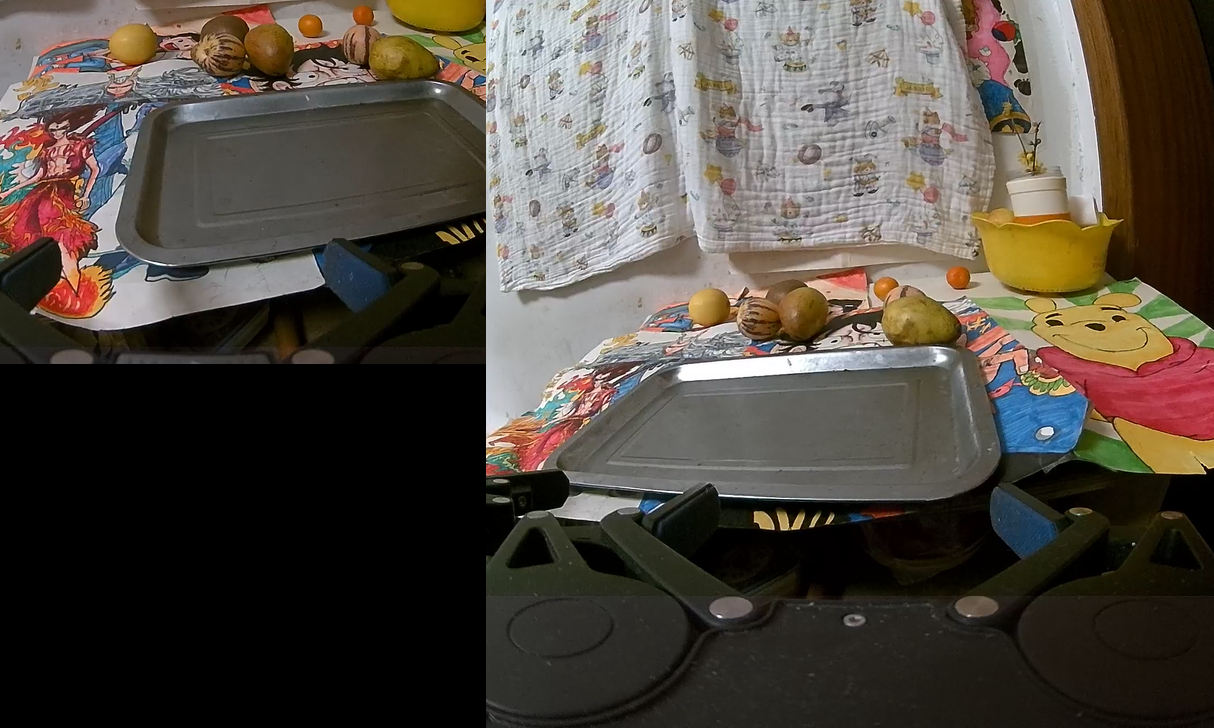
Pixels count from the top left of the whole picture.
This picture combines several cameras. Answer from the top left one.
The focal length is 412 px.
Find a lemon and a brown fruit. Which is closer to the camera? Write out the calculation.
Lemon: pixel (132, 43), depth ≈ 51.6 cm
Brown fruit: pixel (269, 49), depth ≈ 43.3 cm
Comparison: 43.3 < 51.6
Closer: brown fruit
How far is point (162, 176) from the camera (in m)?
0.30
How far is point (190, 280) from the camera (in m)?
0.21
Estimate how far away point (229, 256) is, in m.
0.20
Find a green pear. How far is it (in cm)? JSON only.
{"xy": [403, 57], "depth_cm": 36.8}
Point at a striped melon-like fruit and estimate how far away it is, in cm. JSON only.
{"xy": [219, 54], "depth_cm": 43.6}
